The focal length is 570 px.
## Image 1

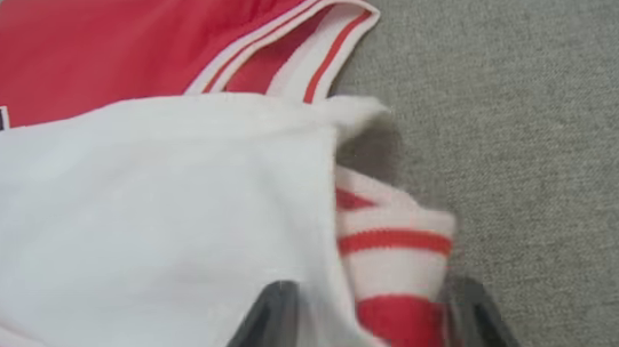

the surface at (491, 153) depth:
148mm
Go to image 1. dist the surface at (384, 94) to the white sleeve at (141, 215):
81mm
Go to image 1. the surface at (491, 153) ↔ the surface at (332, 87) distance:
61mm
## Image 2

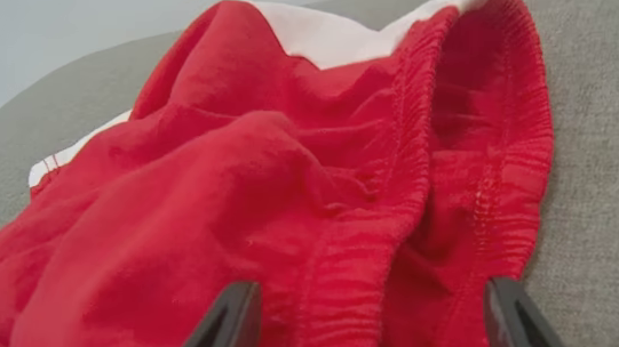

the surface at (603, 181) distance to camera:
146mm
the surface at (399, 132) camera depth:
167mm
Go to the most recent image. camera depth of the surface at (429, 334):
132mm
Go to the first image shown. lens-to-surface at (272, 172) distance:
129mm
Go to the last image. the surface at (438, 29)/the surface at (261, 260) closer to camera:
the surface at (261, 260)
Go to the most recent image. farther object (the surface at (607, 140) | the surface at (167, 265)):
the surface at (607, 140)
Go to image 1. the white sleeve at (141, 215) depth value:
138mm
